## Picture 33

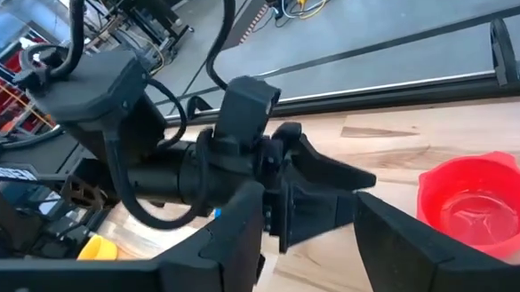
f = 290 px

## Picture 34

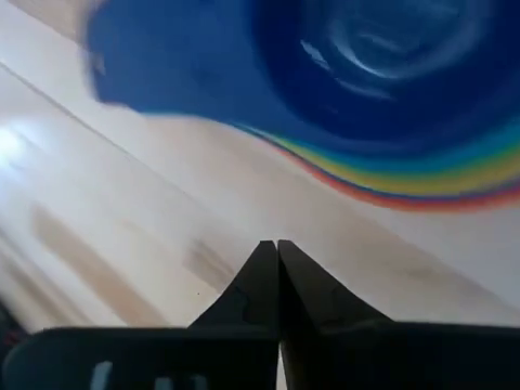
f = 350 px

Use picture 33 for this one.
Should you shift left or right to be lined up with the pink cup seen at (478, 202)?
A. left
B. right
B

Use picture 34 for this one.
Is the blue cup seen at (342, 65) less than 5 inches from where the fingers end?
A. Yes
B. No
A

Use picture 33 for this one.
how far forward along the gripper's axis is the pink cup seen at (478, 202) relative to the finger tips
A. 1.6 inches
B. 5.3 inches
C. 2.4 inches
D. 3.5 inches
B

